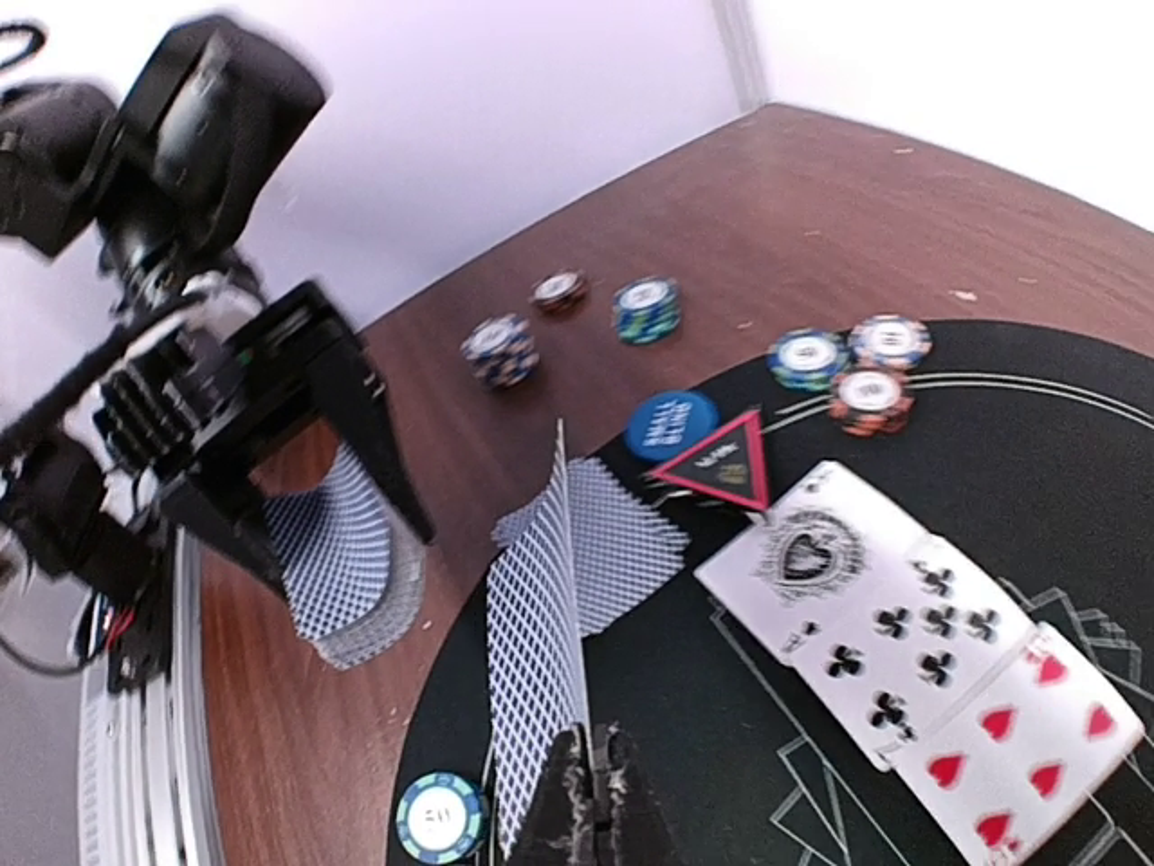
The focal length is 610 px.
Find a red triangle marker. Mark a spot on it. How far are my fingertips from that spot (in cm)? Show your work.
Where the fingertips would meet: pixel (596, 755), depth: about 9.2 cm
Red triangle marker: pixel (720, 462), depth: about 28.5 cm
Ahead = object depth - fingertip depth = 28.5 - 9.2 = 19.3 cm
Right of the fingertips: about 6.2 cm
Down from the fingertips: about -3.8 cm
Total distance = sqrt(ahead^2 + right^2 + down^2) = sqrt(19.3^2 + 6.2^2 + (-3.8)^2) = 20.6 cm
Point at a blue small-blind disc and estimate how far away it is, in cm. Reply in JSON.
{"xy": [671, 424], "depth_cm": 32.1}
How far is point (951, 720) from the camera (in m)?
0.179
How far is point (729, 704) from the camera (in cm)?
21.7
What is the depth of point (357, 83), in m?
0.461
